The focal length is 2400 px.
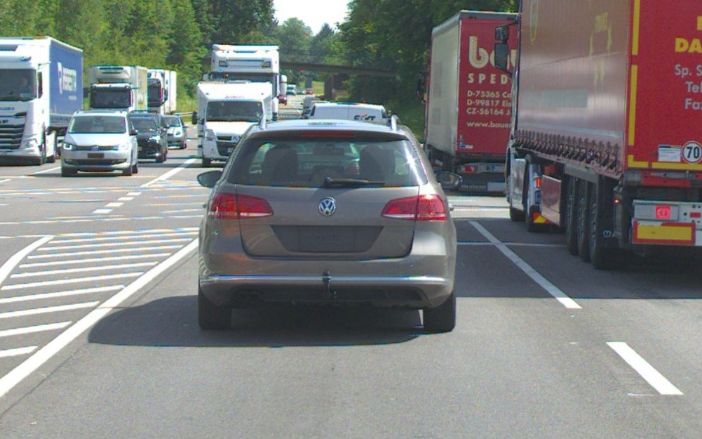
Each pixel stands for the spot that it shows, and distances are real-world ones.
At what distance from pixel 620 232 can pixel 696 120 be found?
341 centimetres

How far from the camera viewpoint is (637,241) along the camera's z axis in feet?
77.0

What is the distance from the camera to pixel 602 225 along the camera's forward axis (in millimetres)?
25707

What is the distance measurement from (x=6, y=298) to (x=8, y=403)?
754 cm

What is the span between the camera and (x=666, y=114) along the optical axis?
76.5ft

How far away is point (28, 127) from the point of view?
7469 cm

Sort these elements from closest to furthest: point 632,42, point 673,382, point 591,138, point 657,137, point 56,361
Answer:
point 673,382 < point 56,361 < point 657,137 < point 632,42 < point 591,138

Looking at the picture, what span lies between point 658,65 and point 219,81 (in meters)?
53.2

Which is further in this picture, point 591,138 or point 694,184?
point 591,138

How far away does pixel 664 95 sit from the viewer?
816 inches

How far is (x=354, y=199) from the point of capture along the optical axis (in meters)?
15.3

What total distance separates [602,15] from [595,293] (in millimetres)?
5904

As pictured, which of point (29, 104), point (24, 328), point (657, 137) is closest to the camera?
point (24, 328)

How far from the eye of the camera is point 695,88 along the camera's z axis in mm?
20962

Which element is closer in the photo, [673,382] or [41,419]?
[41,419]

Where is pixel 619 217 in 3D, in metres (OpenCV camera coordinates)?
(2.72, -0.02, 24.30)

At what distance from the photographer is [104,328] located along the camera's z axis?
16.9 meters

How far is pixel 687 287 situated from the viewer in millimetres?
21832

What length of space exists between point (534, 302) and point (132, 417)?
7.84 metres

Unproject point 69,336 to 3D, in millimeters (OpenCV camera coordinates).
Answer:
(-1896, 782, 16269)

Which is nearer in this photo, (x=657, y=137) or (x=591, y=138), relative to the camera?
(x=657, y=137)

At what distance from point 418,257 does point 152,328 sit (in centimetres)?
244

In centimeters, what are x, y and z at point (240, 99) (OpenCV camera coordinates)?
(-336, -362, 7317)
